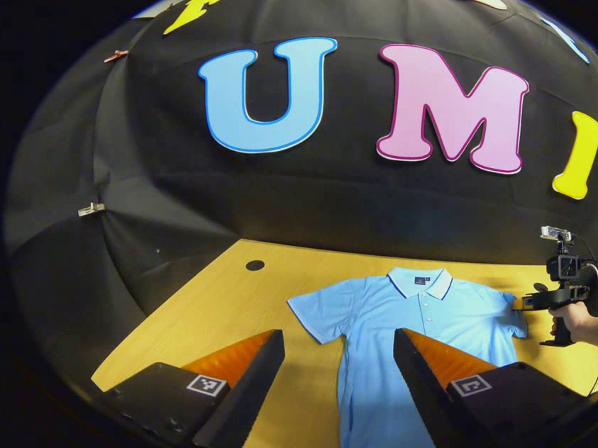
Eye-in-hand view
How far is it from the surface at (201, 118) over to the surface at (455, 204)?
A. 11.4 cm
B. 66.9 cm
C. 20.5 cm
D. 37.0 cm
-> B
At what distance from the camera does the surface at (311, 321) appear?
A. 41.3 cm
B. 78.5 cm
-> A
What distance is the surface at (331, 225) from the camera at?
A. 83.7 cm
B. 42.1 cm
C. 29.8 cm
D. 59.4 cm
-> D
how far away is the surface at (201, 118) from the camera in this shot
A. 22.8 cm
B. 49.3 cm
-> B
So how far away from us is the surface at (455, 204) in this picture?
A. 84.9 cm
B. 43.9 cm
-> B
